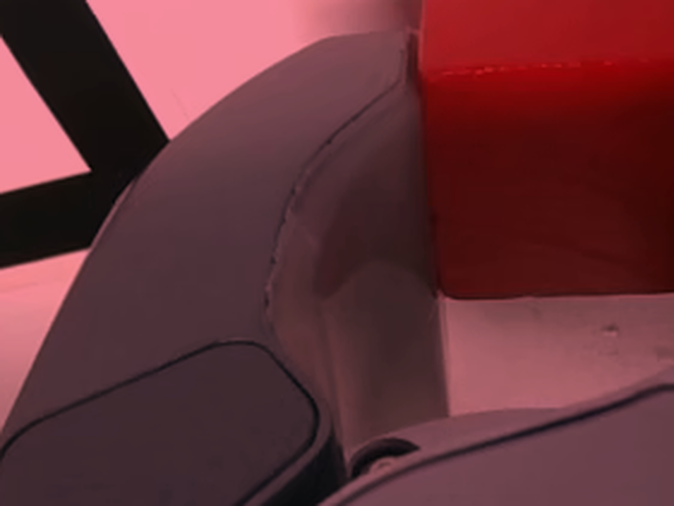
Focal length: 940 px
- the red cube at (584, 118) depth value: 11 centimeters
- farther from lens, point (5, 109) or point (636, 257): point (5, 109)
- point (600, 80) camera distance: 10 centimeters
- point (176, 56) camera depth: 16 centimeters
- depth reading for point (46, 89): 17 centimeters
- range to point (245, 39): 16 centimeters
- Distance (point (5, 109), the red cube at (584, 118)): 11 centimeters
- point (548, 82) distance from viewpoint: 11 centimeters
